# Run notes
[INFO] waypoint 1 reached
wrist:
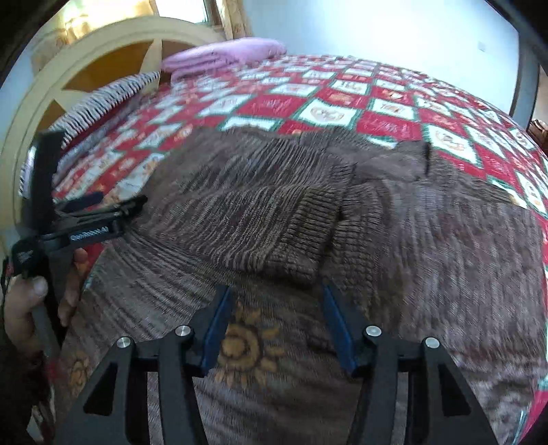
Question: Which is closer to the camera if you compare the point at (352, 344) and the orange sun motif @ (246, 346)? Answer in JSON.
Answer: {"value": "point at (352, 344)"}

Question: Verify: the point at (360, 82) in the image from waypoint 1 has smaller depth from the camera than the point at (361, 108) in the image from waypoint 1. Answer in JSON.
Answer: {"value": false}

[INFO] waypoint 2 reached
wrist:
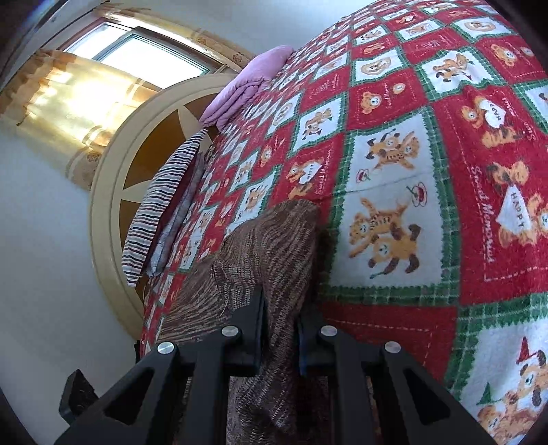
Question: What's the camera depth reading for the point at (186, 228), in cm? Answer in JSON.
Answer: {"value_cm": 57.3}

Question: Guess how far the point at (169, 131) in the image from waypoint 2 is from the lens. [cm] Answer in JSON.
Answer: {"value_cm": 98.9}

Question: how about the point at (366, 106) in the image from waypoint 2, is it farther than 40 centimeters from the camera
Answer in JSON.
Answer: {"value": false}

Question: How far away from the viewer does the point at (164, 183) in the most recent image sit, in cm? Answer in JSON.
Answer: {"value_cm": 65.5}

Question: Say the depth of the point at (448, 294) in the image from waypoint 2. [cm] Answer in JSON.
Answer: {"value_cm": 7.1}

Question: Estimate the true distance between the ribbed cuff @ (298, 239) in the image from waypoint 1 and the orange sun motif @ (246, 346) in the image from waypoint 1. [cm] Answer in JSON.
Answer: {"value_cm": 7.5}

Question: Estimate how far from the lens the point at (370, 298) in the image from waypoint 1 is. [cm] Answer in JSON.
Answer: {"value_cm": 11.0}

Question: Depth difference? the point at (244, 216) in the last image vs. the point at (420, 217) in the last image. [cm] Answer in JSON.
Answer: {"value_cm": 17.7}

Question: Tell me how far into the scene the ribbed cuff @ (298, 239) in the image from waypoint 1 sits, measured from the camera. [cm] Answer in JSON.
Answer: {"value_cm": 13.9}

